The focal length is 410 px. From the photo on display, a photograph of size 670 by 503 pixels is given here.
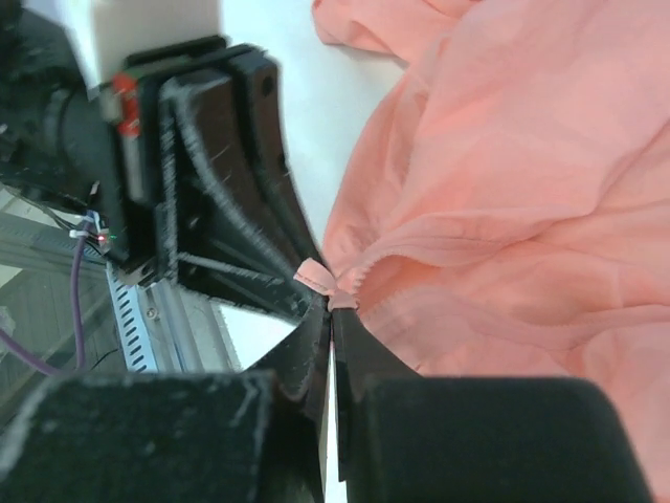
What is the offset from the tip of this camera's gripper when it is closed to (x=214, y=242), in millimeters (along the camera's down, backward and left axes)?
(-23, -33, 54)

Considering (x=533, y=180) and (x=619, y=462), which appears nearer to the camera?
(x=619, y=462)

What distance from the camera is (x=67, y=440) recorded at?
3.1 centimetres

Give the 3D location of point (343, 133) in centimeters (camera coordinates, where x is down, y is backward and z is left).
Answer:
(-11.0, -37.2, -0.7)

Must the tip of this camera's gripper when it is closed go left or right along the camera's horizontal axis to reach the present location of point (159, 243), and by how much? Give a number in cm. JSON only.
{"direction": "left", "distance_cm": 7.6}

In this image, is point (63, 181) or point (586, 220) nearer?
point (63, 181)

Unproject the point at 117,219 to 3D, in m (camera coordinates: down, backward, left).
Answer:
(-0.014, -0.163, 0.088)

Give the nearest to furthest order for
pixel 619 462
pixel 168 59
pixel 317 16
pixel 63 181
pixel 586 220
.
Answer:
pixel 619 462 < pixel 168 59 < pixel 63 181 < pixel 586 220 < pixel 317 16

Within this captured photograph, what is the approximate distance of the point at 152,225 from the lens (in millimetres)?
174

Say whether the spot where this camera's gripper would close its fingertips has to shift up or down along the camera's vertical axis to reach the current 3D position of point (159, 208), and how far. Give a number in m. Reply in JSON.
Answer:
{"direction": "up", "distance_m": 0.036}

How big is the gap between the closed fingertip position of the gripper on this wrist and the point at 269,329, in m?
0.219

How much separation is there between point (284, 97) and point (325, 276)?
0.296 metres

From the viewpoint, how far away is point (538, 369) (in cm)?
24.8

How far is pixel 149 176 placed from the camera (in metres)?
0.147

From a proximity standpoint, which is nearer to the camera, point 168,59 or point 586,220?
point 168,59

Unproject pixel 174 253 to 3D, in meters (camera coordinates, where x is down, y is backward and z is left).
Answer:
(-0.001, -0.176, 0.071)

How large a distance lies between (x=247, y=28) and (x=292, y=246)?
1.268 feet

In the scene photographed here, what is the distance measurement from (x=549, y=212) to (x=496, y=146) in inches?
1.94

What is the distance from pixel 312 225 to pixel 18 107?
227mm

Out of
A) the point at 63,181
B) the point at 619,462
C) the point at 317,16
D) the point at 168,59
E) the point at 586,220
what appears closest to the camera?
the point at 619,462

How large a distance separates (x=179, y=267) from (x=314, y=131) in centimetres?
24.1

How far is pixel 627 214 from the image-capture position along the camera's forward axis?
26.5cm

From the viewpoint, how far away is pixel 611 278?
246 mm

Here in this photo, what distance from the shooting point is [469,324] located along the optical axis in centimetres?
25.8

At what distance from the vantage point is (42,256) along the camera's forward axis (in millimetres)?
882

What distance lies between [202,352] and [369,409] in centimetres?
37.7

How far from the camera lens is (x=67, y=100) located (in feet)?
0.516
